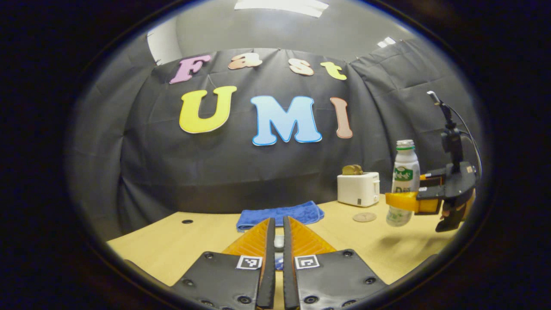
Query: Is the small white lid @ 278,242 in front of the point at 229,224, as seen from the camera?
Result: Yes
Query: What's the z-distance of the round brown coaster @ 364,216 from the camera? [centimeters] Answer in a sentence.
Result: It's about 39.9 cm away.
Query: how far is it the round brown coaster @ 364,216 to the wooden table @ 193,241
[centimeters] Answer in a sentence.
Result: That's roughly 61.4 cm.
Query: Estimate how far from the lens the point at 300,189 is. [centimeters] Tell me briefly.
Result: Looks like 67.0 cm.
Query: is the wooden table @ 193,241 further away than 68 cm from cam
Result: No
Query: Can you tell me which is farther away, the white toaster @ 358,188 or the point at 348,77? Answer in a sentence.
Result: I'd go with the point at 348,77.
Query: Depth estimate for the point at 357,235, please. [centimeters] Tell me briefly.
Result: Looks like 29.2 cm.
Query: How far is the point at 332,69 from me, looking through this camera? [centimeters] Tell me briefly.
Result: Estimated at 83.8 cm.
